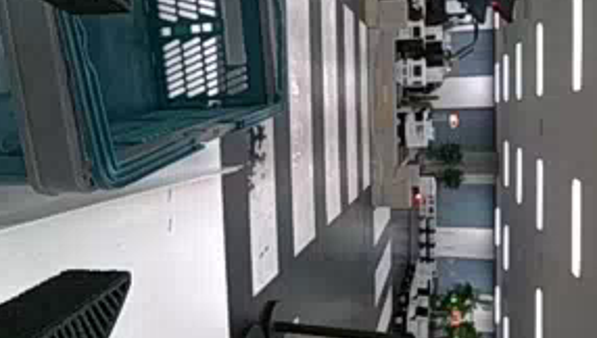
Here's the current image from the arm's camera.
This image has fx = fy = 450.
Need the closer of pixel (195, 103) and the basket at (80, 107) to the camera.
Looks like the basket at (80, 107).
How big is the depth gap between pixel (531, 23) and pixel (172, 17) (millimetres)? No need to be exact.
Something like 7894 mm.
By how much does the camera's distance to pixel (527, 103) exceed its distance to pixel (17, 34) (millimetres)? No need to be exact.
8729 mm, approximately.
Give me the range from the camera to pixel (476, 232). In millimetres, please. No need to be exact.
It's about 13062 mm away.
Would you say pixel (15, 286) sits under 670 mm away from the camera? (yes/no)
yes
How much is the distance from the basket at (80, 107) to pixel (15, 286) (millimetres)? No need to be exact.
Somewhere around 231 mm.
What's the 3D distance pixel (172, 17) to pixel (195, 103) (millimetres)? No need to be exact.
Straight line: 102 mm.
